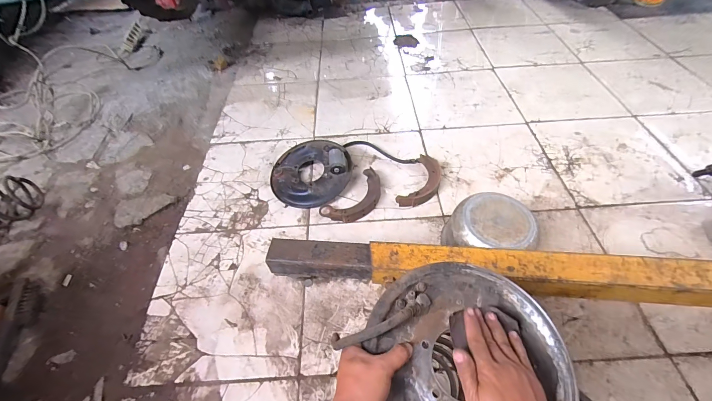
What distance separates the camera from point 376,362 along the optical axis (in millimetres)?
386

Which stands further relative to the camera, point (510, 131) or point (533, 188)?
point (510, 131)

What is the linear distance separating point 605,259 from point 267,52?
1590 mm

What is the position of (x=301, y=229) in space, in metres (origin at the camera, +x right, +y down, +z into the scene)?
(-0.164, 0.087, 0.935)

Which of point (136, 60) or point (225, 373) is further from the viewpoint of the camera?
point (136, 60)

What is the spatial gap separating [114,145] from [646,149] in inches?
75.66

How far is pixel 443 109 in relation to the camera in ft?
4.135

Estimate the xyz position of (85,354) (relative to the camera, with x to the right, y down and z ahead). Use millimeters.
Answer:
(-636, 360, 738)

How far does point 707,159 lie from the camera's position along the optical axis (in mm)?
1022

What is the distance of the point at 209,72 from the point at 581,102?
1.605 metres

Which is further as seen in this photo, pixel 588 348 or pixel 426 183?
pixel 426 183

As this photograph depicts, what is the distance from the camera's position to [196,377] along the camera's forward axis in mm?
699

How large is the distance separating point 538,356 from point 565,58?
1.493 meters

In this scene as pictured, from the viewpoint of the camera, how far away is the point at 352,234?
3.009ft

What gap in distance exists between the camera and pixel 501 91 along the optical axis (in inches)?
51.30

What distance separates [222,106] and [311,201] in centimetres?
69.1

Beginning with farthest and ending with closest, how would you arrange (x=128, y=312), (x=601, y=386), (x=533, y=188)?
(x=533, y=188)
(x=128, y=312)
(x=601, y=386)

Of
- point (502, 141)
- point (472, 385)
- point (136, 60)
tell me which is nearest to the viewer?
point (472, 385)

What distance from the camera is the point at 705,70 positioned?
1.312m

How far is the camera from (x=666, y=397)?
64.0cm

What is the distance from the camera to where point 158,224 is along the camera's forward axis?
95.7 cm

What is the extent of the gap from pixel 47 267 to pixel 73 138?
57.6 centimetres

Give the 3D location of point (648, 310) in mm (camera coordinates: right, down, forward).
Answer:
(699, 262, 749)
